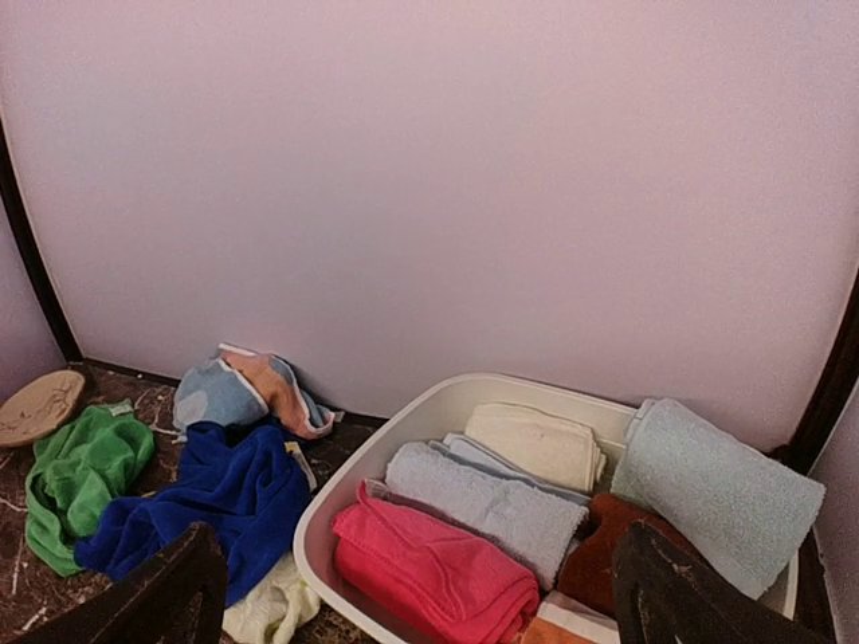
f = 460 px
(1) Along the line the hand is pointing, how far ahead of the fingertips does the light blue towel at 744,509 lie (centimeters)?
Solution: 9.7 centimeters
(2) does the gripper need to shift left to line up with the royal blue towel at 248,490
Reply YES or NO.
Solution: YES
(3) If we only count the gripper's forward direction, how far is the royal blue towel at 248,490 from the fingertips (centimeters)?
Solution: 20.1 centimeters
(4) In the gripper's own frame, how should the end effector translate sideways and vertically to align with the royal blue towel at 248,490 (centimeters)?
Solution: left: 14.6 centimeters, down: 19.8 centimeters
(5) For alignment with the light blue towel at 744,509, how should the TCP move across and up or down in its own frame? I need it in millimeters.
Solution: right: 216 millimeters, down: 125 millimeters
